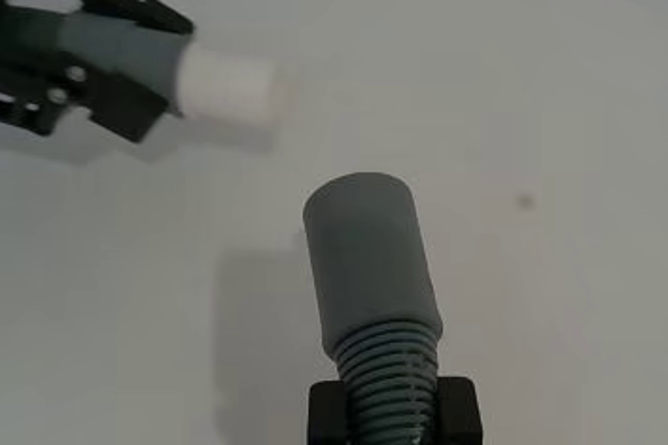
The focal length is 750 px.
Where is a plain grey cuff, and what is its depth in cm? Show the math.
Position in the image: (368, 260)
Edge pixels: (311, 269), (425, 252)
Size in the image = sqrt((425 - 311)^2 + (269 - 252)^2) = 115 px
Real size: about 2.8 cm
Distance = focal length * real size / size in the image = 750 * 2.8 / 115 = 18.3 cm
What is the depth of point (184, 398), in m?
0.22
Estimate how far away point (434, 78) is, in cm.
27.2
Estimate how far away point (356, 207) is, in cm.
17.7
